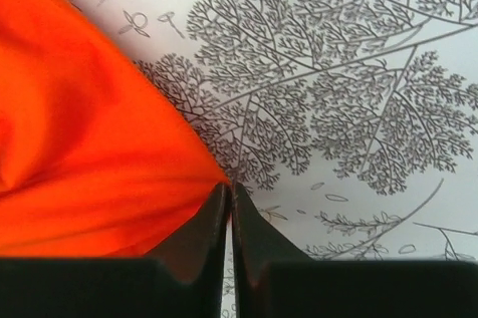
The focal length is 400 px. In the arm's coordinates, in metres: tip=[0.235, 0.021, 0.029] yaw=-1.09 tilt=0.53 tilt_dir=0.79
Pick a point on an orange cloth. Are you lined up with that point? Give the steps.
Orange cloth: pixel (49, 151)
Where the gripper would land: (237, 168)
Gap right in the picture ≈ -0.076 m
Gap up in the picture ≈ 0.009 m
Picture right, in the arm's axes = (cos(yaw), sin(yaw)) = (cos(-1.09), sin(-1.09)) = (0.462, -0.887)
Picture up, in the arm's axes = (-sin(yaw), cos(yaw)) = (0.887, 0.462)
Move = gap right · picture right + gap up · picture up = -0.076 · (0.462, -0.887) + 0.009 · (0.887, 0.462) = (-0.027, 0.072) m
Goal = tip + move = (0.235, 0.021) + (-0.027, 0.072) = (0.208, 0.093) m
Distance to move = √((-0.027)² + 0.072²) = 0.077 m
Lined up (within 0.02 m)? 0.077 ≥ 0.02, so no
